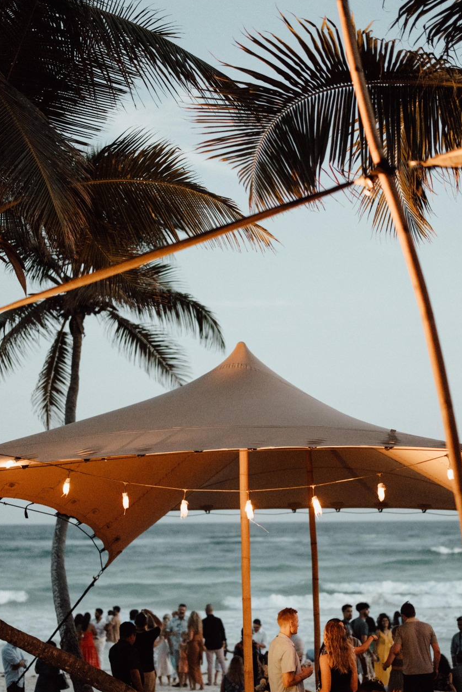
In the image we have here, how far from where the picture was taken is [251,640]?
836 centimetres

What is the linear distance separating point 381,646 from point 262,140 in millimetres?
8878

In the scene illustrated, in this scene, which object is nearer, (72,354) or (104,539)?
(104,539)

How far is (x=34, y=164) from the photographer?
25.6 feet

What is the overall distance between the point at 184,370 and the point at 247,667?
33.2 feet

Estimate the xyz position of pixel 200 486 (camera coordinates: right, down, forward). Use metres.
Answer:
(-0.38, 1.72, 10.97)

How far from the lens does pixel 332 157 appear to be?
5.99 metres

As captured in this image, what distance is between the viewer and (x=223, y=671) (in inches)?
724

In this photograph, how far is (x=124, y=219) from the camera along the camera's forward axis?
1055 centimetres

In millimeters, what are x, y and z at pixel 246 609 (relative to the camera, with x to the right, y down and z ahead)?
(146, 2453, 8291)

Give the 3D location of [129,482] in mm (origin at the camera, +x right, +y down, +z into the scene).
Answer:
(-1070, 1446, 9459)

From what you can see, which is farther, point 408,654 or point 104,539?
point 104,539

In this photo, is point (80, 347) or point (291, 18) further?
point (80, 347)

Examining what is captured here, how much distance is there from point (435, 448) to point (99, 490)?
4133mm

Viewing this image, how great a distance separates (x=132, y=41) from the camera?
920cm

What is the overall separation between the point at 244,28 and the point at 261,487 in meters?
7.38

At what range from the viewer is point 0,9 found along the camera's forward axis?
9404 mm

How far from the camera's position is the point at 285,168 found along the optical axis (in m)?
5.97

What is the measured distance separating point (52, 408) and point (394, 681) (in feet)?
36.1

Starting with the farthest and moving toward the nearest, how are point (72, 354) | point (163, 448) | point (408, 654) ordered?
1. point (72, 354)
2. point (408, 654)
3. point (163, 448)

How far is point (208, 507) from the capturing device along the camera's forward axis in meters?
11.7

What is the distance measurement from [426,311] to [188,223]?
7.56 meters

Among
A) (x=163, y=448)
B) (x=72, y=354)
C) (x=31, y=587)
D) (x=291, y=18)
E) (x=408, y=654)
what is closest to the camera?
(x=291, y=18)
